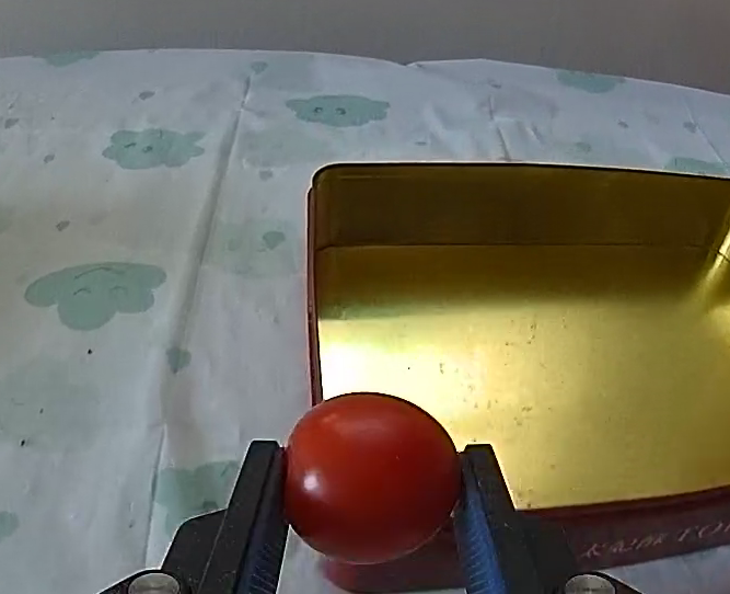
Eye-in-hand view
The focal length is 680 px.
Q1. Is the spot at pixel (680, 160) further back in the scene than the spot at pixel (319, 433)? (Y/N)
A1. Y

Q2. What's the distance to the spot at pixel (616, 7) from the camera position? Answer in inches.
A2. 22.8

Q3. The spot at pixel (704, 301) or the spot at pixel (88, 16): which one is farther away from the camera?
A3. spot at pixel (88, 16)

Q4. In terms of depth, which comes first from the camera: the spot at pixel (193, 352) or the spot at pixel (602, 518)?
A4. spot at pixel (602, 518)

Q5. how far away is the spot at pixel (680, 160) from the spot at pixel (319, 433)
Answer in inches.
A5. 16.0

